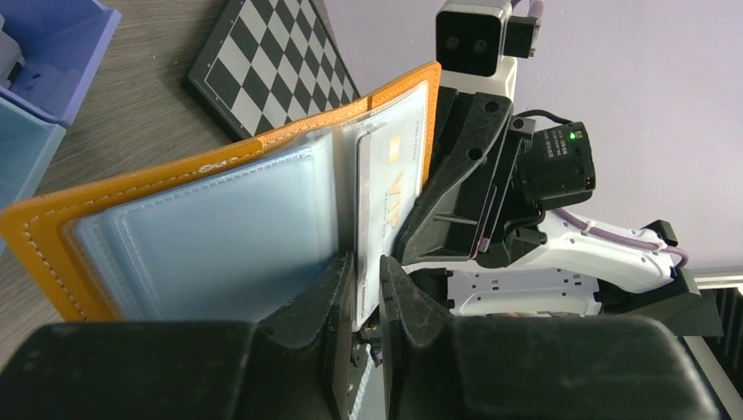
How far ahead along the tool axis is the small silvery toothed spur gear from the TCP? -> small silvery toothed spur gear not found
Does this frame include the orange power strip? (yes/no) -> no
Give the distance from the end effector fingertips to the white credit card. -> roughly 29 mm
